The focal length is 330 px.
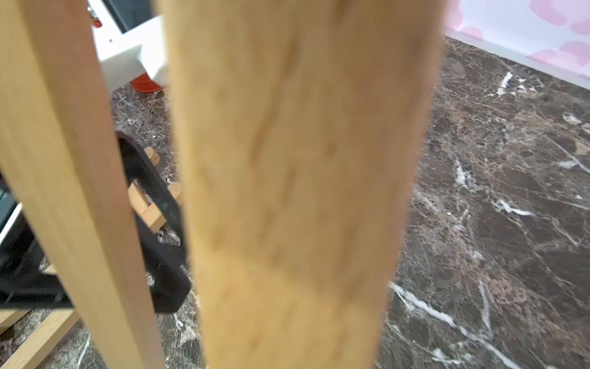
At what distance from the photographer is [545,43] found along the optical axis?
39.6 cm

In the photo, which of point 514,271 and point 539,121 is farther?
point 539,121

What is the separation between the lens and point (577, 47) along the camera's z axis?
1.234 feet

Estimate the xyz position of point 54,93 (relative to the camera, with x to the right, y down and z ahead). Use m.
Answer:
(-0.047, -0.017, 0.060)

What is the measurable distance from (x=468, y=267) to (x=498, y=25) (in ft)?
1.02

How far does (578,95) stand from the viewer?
358mm

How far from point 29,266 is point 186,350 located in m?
0.19

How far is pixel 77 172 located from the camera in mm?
69

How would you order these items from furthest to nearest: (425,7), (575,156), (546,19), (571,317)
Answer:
1. (546,19)
2. (575,156)
3. (571,317)
4. (425,7)

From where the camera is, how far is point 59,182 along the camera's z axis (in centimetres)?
7.1

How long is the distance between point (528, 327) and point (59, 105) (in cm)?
31.7

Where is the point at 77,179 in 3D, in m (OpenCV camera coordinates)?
(-0.049, -0.001, 0.070)

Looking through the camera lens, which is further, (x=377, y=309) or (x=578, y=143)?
(x=578, y=143)

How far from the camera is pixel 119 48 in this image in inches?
5.54

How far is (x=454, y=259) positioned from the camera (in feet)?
0.96

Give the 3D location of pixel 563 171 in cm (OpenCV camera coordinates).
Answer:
(24.8, -1.3, 31.9)

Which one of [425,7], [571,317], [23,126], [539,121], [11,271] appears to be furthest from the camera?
[539,121]

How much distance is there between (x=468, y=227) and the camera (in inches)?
12.00

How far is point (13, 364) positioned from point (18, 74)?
1.090 feet

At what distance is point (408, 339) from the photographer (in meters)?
0.27

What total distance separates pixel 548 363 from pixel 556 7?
1.118 ft

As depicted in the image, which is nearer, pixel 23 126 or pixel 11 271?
pixel 23 126

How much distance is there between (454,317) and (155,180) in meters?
0.24
